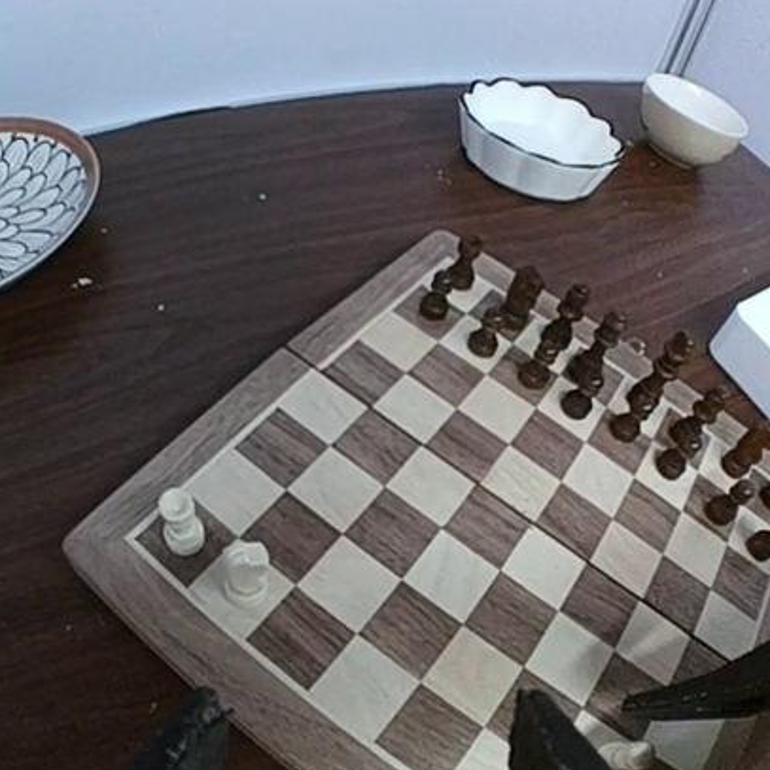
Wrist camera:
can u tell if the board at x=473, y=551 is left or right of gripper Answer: Pretty sure it's right.
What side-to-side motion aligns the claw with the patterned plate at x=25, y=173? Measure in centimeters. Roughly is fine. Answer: Something like 25 centimeters to the left.
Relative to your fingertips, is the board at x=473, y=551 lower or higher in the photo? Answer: The board at x=473, y=551 is higher in the photo.
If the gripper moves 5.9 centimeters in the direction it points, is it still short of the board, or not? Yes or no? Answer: yes
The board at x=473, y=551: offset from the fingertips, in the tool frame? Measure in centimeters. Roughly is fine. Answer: It's 4 centimeters to the right, 8 centimeters down and 15 centimeters forward in the gripper's frame.
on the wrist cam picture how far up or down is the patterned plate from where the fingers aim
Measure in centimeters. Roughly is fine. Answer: Shift 7 centimeters up to line up.
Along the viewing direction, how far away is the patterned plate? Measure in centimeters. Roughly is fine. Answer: Looks like 39 centimeters.
